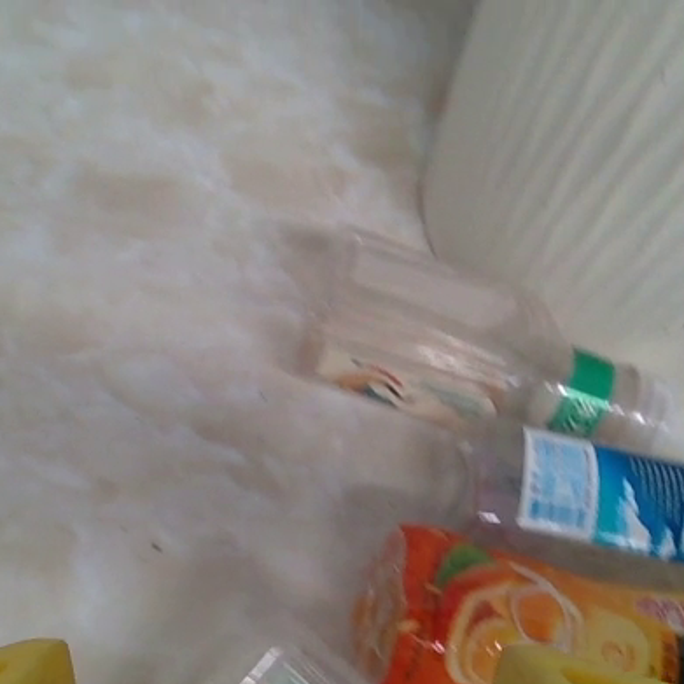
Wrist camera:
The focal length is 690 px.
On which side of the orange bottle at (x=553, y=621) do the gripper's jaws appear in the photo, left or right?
left

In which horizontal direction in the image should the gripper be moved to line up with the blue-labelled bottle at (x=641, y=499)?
right

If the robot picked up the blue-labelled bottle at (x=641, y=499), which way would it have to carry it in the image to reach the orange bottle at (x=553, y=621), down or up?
down

